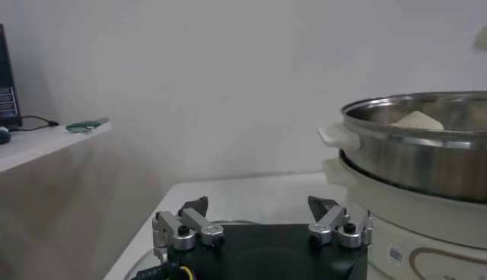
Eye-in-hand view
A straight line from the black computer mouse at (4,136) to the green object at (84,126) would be 13.2cm long.
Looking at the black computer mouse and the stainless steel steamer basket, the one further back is the black computer mouse.
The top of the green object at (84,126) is 22.1cm above the table.
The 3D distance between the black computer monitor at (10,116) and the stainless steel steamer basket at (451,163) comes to 87.5cm.
